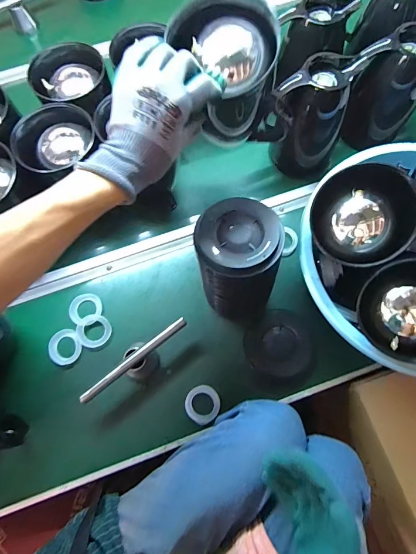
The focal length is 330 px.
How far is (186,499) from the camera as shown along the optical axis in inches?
16.87

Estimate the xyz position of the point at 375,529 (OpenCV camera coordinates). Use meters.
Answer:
(0.341, 0.512, 0.661)

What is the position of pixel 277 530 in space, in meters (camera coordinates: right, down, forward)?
(0.088, 0.321, 0.413)

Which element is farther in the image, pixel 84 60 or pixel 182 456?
pixel 84 60

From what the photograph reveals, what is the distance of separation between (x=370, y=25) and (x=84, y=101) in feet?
1.857

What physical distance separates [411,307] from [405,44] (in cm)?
45.5

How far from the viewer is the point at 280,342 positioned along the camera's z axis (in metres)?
0.576

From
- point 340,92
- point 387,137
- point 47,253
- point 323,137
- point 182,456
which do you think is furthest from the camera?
point 387,137

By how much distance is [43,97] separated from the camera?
543 millimetres

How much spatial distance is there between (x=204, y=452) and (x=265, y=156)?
576mm

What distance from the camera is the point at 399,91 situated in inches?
23.21

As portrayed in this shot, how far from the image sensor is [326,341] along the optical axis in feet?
1.863

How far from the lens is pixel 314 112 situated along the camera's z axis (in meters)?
0.563

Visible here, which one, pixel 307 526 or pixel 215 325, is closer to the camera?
pixel 307 526

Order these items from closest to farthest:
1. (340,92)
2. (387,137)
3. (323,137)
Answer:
(340,92)
(323,137)
(387,137)

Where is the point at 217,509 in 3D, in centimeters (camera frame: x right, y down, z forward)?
(1.2, 29.9, 41.8)

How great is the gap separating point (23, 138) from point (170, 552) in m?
0.632

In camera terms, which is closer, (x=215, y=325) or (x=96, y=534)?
(x=96, y=534)

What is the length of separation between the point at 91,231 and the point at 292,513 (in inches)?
21.60

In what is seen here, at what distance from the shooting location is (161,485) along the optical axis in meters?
0.467

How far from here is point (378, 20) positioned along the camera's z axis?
0.621 metres

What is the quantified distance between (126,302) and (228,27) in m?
0.451

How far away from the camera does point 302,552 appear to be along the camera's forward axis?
366mm
